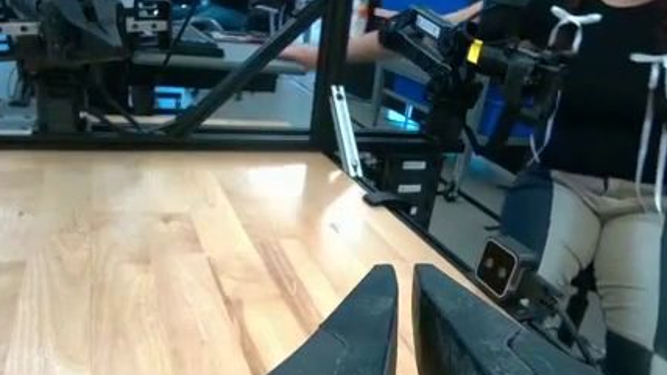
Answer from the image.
Give me the range from the camera to the person near (641, 94). Measure in centimetres.
=> 79.8 cm.
What's nearer the camera in this picture, the surface at (36, 91) or the surface at (264, 283)?
=> The surface at (264, 283).
Compared to the surface at (399, 321), how much farther from the lens is the surface at (220, 153) in centimetres?
=> 33.6 cm.
